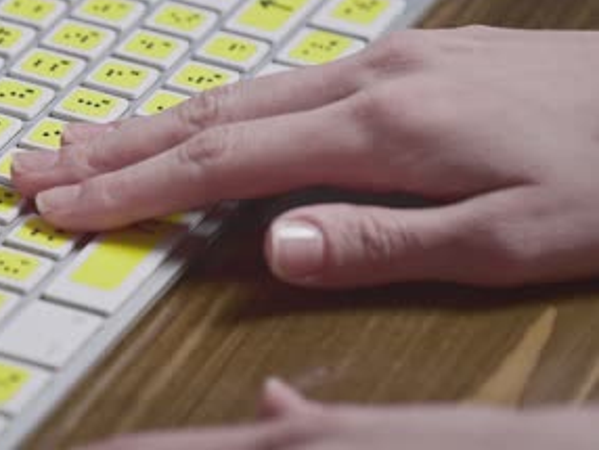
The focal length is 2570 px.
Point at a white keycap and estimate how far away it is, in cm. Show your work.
Location: (114, 266)
Opposite edges: (57, 300), (183, 227)
Apparent size = √((183 − 57)² + (300 − 227)²) = 146 px
True size ≈ 3.9 cm
Depth = focal length × true size ÷ apparent size = 2570 × 3.9 ÷ 146 = 68.7 cm
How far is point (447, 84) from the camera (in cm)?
70.3
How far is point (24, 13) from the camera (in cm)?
81.3
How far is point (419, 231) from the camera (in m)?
0.68
